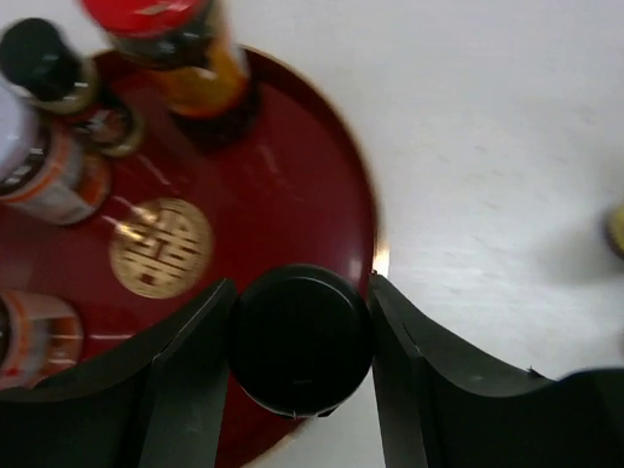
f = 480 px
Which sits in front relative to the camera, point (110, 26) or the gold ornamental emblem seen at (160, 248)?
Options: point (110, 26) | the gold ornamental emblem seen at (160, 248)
point (110, 26)
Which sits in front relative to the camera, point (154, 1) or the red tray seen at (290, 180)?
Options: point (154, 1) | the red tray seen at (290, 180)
point (154, 1)
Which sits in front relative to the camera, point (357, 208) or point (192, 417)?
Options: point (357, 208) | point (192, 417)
point (192, 417)
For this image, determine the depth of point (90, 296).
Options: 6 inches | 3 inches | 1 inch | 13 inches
13 inches
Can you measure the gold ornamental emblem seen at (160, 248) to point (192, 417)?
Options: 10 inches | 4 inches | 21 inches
10 inches
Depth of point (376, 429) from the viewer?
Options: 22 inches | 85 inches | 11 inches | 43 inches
11 inches
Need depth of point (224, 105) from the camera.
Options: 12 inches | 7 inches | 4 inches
12 inches
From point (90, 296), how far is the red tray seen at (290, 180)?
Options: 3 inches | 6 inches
6 inches
